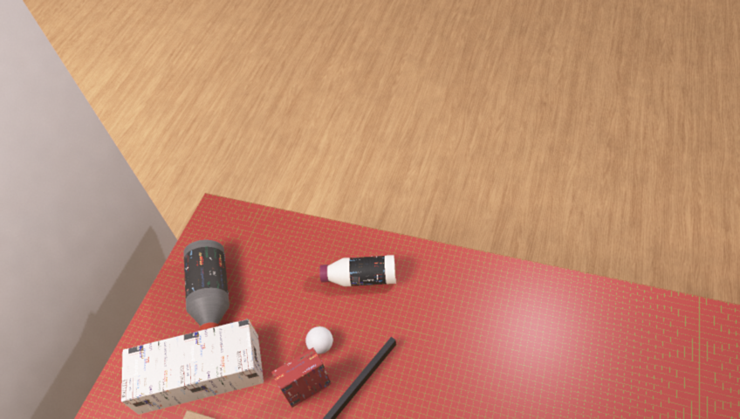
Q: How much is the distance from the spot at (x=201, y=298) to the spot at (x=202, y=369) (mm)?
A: About 120 millimeters
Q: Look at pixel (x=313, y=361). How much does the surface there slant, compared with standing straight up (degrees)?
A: About 89°
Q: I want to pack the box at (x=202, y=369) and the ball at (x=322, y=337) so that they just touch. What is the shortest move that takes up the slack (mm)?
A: About 78 millimeters
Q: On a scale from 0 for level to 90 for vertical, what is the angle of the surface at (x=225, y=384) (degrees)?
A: About 90°
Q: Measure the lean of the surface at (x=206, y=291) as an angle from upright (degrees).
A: About 76°
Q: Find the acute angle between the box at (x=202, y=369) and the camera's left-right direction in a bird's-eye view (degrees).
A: About 13°
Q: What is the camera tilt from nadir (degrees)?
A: About 36°
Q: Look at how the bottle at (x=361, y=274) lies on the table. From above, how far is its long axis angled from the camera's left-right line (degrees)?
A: About 1°
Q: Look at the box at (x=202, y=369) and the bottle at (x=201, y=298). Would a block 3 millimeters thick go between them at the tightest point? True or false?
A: True
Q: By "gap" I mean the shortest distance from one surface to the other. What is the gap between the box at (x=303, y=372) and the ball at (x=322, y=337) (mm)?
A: About 16 millimeters
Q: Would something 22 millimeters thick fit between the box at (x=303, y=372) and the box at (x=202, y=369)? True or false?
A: True
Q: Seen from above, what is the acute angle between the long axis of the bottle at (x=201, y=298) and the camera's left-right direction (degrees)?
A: About 77°
